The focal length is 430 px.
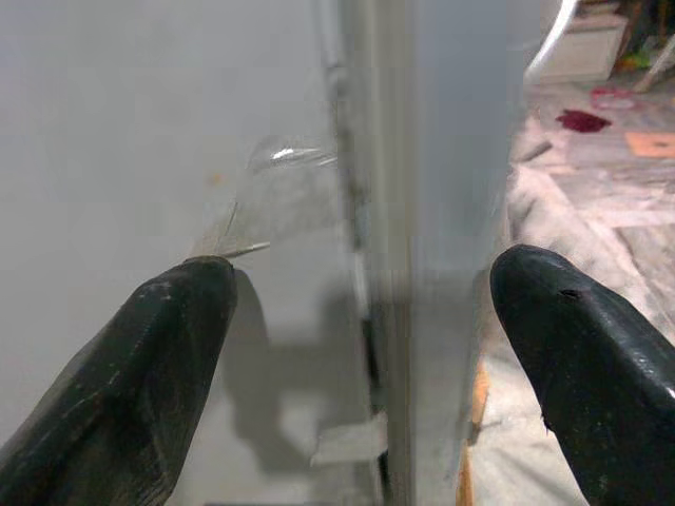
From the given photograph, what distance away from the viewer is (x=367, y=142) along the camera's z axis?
0.093 meters

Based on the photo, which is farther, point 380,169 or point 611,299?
point 380,169

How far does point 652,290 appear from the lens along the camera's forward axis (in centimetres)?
109.3

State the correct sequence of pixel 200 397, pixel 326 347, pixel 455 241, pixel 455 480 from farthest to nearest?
pixel 455 480, pixel 326 347, pixel 455 241, pixel 200 397

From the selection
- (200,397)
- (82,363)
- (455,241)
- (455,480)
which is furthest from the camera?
(455,480)

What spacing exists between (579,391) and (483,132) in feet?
0.173

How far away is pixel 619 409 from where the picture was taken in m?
0.061

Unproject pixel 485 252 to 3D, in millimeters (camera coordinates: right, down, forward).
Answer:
(38, 0, 112)

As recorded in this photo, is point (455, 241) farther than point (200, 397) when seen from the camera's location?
Yes

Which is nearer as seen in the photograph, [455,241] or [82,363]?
[82,363]

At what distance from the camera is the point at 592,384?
0.066 m

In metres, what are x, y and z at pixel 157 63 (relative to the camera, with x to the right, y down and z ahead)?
(-0.037, -0.039, 0.086)

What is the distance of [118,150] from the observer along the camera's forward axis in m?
0.097

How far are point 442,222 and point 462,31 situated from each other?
42 mm

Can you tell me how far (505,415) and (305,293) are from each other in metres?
0.897

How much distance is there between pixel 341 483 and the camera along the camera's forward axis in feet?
0.634

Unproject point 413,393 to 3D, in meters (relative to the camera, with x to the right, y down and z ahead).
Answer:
(0.026, 0.049, 0.150)

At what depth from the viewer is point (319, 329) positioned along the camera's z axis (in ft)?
0.431

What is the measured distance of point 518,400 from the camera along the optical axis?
2.967 feet

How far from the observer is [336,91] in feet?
0.296

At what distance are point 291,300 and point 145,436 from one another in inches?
2.55

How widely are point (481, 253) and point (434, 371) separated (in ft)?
0.167

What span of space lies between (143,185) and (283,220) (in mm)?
34
